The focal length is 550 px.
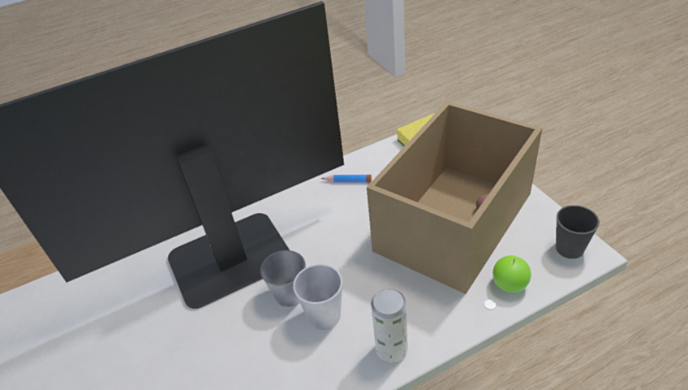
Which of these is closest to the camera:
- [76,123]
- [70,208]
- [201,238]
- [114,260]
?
[76,123]

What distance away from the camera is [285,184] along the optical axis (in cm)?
105.8

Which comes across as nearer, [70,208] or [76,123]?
[76,123]

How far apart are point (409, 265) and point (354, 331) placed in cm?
17.0

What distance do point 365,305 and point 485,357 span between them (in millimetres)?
941

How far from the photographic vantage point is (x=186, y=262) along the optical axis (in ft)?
3.598

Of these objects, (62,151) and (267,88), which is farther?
(267,88)

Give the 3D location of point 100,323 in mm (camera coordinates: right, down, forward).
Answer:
(-448, 237, 1019)

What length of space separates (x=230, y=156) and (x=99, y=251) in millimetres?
274

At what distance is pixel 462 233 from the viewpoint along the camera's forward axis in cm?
89.3

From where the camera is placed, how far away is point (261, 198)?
1048 mm

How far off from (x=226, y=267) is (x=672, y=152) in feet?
7.013

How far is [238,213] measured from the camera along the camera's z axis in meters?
1.200

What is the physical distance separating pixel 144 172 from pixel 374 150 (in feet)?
1.900

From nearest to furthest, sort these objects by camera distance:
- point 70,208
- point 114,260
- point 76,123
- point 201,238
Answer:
point 76,123 < point 70,208 < point 114,260 < point 201,238

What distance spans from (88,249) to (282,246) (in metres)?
0.353

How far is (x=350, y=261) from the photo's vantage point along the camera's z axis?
1.071 meters

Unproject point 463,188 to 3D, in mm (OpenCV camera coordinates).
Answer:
(256, -13, 1183)

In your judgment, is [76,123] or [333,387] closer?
[76,123]

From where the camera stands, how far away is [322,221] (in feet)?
3.796

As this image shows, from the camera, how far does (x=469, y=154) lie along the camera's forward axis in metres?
1.176

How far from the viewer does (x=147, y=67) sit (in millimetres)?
798

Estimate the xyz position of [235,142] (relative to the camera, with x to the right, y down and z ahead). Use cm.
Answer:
(-18.5, -8.9, 94.7)
